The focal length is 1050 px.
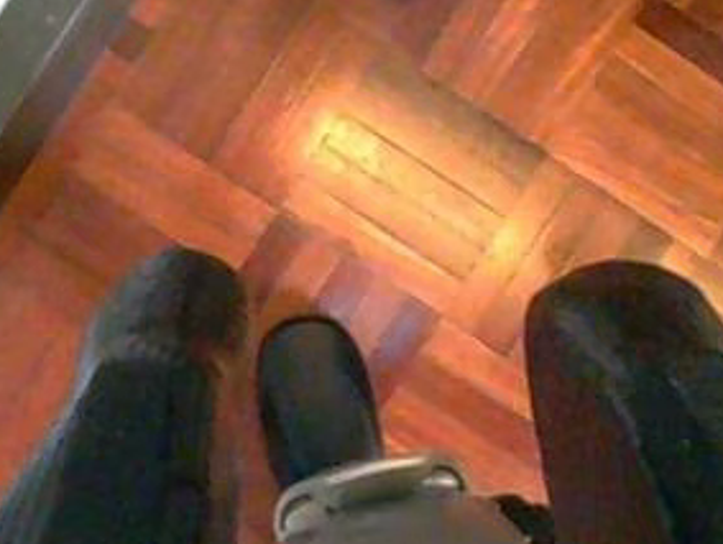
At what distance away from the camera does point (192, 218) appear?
625mm

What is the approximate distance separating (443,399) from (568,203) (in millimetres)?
144

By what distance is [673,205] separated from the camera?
2.150ft

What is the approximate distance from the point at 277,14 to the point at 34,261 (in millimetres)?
209

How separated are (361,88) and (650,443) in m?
0.577

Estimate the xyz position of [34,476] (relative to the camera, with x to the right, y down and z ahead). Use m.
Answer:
(-0.023, 0.015, 0.073)

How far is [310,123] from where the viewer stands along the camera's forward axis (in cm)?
63.4

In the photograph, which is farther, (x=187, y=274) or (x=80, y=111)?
(x=80, y=111)

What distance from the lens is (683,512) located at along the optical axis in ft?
0.227

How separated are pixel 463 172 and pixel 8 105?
0.900ft

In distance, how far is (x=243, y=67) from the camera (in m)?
0.628

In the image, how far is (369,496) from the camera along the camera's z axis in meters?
0.340

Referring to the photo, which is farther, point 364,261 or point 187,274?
point 364,261

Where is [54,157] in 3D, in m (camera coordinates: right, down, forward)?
(-0.183, -0.069, 0.612)

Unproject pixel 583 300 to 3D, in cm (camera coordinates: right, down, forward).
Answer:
(1.9, 0.2, 9.2)

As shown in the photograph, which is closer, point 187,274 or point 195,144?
point 187,274

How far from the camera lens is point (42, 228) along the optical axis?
2.005 feet

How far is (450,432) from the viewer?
0.644 m

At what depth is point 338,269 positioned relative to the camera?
0.636 metres

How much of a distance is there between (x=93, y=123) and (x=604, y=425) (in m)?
0.571

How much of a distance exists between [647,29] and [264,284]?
0.286 meters
